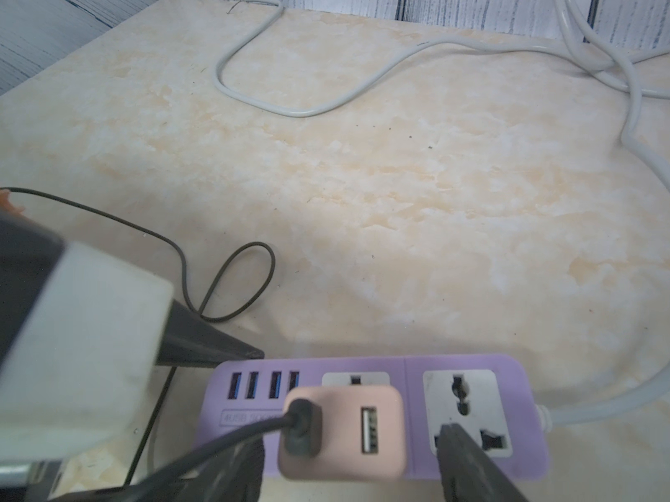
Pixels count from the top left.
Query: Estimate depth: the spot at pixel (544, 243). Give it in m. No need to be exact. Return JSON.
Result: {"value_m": 0.18}
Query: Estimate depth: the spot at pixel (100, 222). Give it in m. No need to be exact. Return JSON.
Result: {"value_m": 0.25}
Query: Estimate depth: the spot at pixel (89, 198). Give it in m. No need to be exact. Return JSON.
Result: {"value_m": 0.27}
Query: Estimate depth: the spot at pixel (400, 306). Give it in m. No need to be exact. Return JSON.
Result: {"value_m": 0.18}
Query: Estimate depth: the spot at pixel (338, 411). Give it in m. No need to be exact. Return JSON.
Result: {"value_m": 0.09}
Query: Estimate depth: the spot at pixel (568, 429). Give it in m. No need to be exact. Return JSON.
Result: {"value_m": 0.13}
